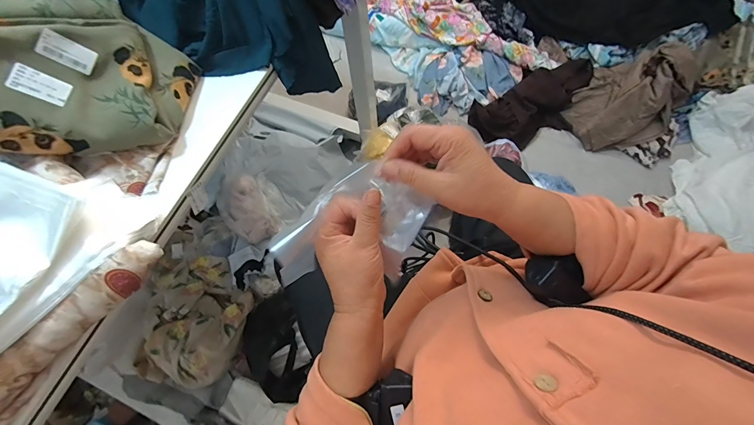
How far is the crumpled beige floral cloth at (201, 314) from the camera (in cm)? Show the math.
Edge pixels: (212, 255), (181, 387)
Actual size ≈ 38.8 cm
Apparent size = √((212 - 181)² + (387 - 255)²) = 136 px
Focal length ≈ 340 px
Depth = focal length × actual size / apparent size = 340 × 38.8 / 136 = 97.0 cm
